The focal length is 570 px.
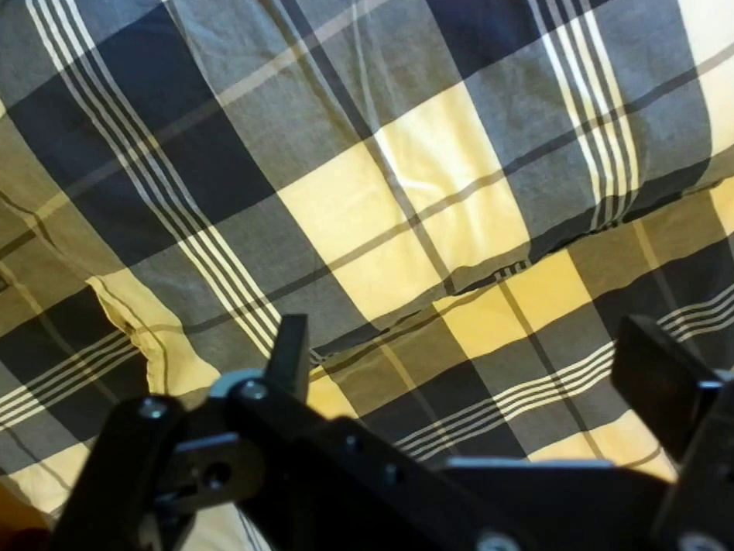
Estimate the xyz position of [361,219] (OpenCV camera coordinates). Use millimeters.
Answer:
(-4, -43, 434)

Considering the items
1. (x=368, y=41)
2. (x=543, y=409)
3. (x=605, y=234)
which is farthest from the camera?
(x=543, y=409)

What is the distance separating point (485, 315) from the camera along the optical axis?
0.667 meters

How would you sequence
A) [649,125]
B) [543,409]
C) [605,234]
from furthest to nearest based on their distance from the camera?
[543,409]
[605,234]
[649,125]

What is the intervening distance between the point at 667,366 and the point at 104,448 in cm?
12.2

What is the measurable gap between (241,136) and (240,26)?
0.075 metres

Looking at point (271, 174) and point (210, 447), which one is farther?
point (271, 174)

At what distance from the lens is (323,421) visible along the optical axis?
98mm

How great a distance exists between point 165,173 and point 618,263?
0.485 meters

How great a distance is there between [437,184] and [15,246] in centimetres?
49.0

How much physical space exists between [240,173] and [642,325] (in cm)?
33.5

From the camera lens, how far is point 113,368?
668 millimetres

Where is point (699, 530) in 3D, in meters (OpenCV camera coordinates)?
(0.041, 0.032, 0.072)

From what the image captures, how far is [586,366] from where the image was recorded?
68.6 cm

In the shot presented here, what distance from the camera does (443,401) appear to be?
712mm

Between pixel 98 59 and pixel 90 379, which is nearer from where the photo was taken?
pixel 98 59

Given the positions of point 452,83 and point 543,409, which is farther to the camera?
point 543,409

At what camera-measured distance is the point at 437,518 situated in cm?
7.3

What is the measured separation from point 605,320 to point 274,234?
0.426m

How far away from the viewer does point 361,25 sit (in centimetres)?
38.7

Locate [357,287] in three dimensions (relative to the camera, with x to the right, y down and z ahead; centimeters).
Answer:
(-0.8, 1.0, 45.6)

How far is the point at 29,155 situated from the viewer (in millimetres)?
448

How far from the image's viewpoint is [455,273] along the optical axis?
0.461 metres
